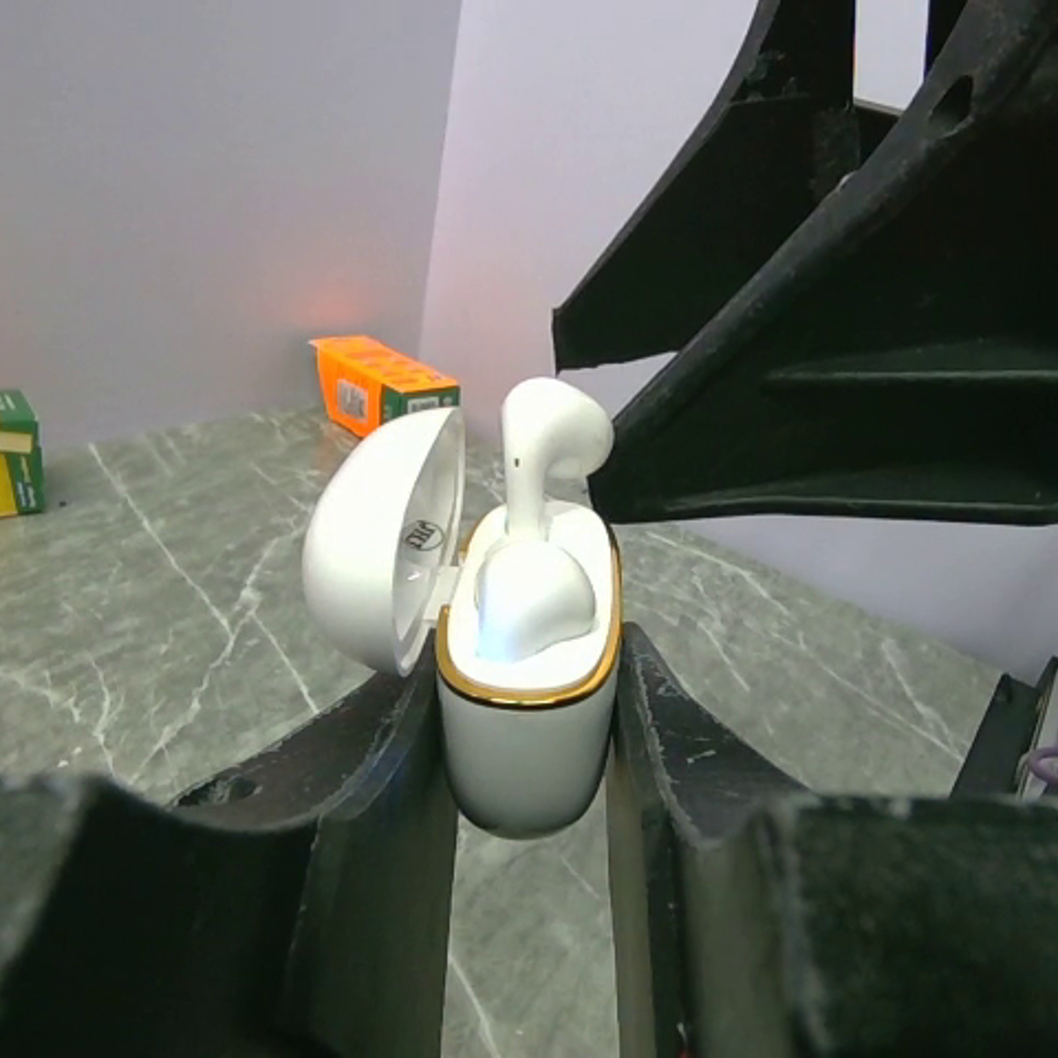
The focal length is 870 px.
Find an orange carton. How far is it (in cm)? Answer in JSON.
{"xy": [371, 384], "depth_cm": 81.2}
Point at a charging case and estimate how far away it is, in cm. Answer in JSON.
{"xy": [386, 571], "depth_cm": 11.0}
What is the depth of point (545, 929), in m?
0.387
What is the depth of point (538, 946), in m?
0.379
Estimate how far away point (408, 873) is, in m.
0.089
